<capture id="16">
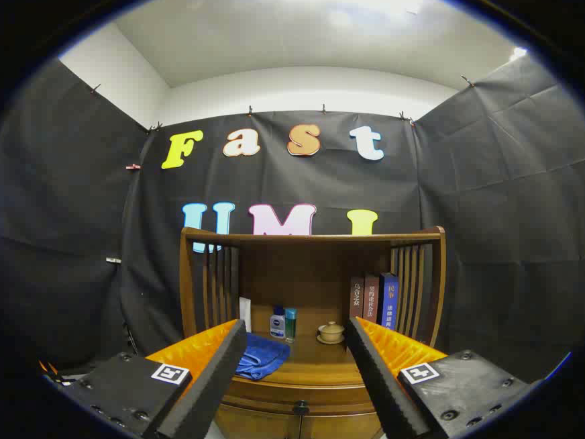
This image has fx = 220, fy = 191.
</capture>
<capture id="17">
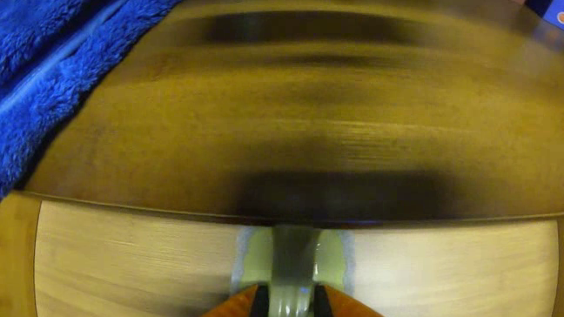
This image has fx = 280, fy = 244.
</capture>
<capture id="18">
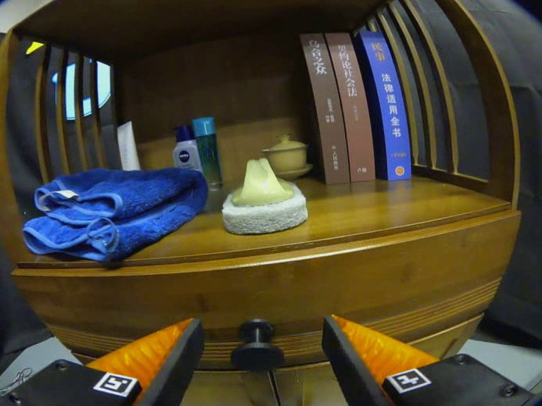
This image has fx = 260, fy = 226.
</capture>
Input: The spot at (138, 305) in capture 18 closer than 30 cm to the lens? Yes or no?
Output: Yes.
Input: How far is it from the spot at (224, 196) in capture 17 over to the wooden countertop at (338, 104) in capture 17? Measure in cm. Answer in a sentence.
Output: That's roughly 4.5 cm.
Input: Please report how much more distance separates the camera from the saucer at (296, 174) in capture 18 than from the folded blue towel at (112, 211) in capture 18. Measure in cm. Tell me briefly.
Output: 22.1 cm, approximately.
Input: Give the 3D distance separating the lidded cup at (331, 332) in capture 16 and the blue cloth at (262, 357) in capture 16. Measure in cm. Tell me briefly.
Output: Estimated: 25.1 cm.
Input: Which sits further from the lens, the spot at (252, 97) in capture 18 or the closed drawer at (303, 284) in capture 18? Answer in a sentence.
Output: The spot at (252, 97) in capture 18 lies farther out.
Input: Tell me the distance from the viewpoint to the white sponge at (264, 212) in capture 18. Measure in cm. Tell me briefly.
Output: 19.7 cm or so.
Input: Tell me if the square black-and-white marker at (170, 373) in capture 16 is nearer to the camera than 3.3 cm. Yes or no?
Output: No.
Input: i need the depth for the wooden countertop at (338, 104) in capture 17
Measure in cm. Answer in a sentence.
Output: The depth is 8.4 cm.
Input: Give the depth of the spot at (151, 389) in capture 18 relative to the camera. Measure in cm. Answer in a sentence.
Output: The spot at (151, 389) in capture 18 sits about 5.8 cm away.
